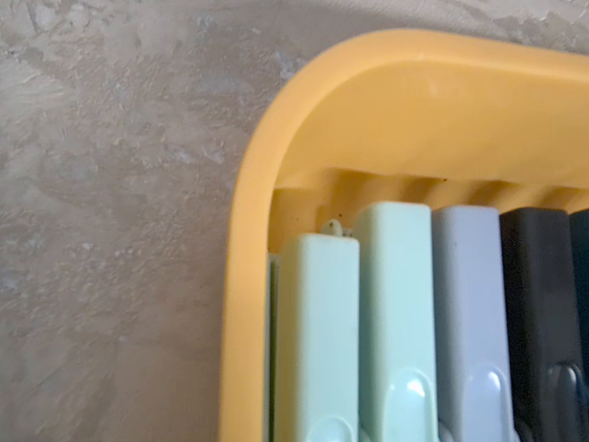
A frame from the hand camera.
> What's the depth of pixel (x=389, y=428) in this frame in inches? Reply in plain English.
4.6 in from the camera.
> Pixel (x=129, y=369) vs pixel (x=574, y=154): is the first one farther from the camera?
no
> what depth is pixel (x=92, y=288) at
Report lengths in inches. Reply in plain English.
It's roughly 5.4 in from the lens.
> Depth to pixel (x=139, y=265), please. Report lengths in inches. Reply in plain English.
Around 5.7 in.
